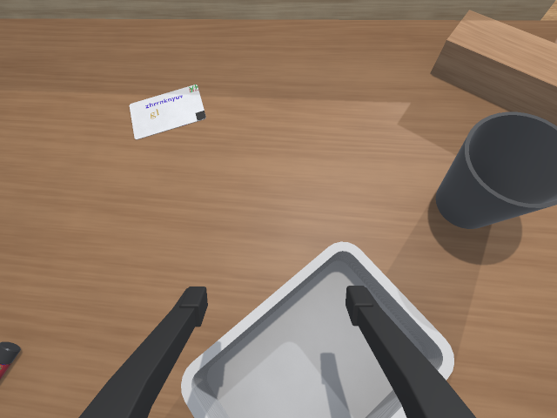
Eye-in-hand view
- Could you figure out which of the card at column 166, row 111 and the tray at column 310, row 349 is farther away? Tell me briefly.
- The card, it's more distant.
- Can you tell how far the cup at column 506, row 167 is from the camera? Tell me briefly.
- Roughly 28.0 centimetres.
- The card at column 166, row 111 and the cup at column 506, row 167: distance? Tell me briefly.
- Best guess: 35.7 centimetres.
